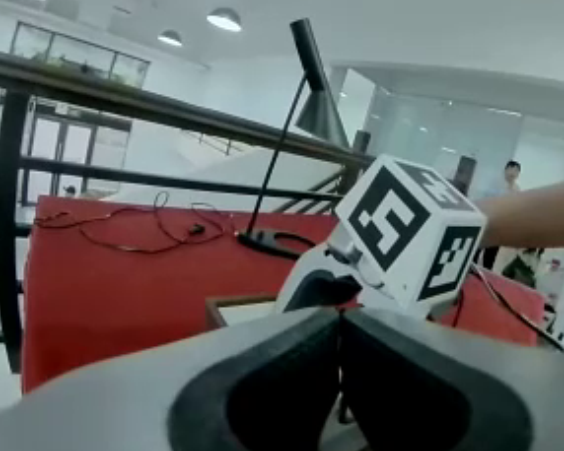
Operator: nearer the camera? point (334, 46) or point (172, 38)
Tell me briefly.
Robot: Point (334, 46) is closer to the camera.
Operator: From where this photo was taken, how far away is point (286, 71) in m? A rough figure will do. Tell me briefly.
Robot: About 4.2 m from the camera.
Operator: Of point (395, 6) and point (89, 34), which sits deeper in the scene? Tell me briefly.
Robot: Point (89, 34), I'd say.
Operator: Please estimate how far point (334, 46) lies from point (286, 71). [m] A rough figure will do. Tell me briefly.
Robot: Around 1.0 m.
Operator: Are the camera and point (85, 24) separated by more than 2 m? Reply YES or NO.
Robot: YES.
Operator: How far into the scene is point (190, 160), counting from the camera in m? A rough figure will do. Tell me briefly.
Robot: I'd say 4.6 m.
